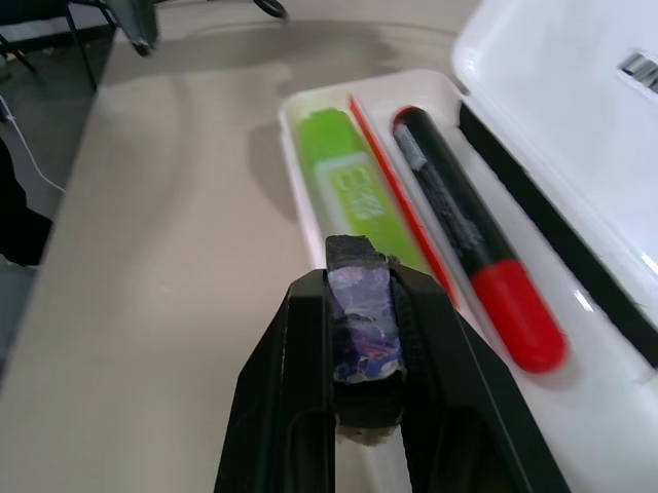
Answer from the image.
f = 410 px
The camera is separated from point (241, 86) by 26.2 centimeters.
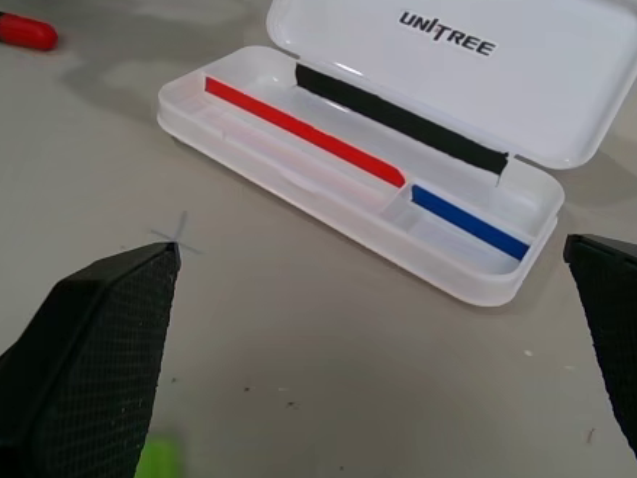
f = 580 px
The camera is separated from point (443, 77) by 28.3 centimeters.
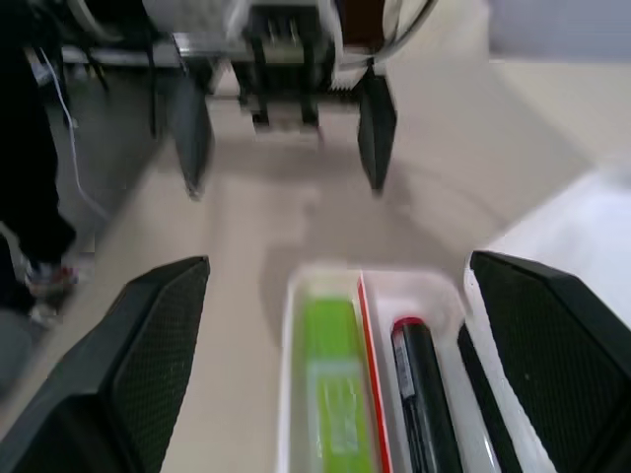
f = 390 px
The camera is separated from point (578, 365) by 6.3 centimeters.
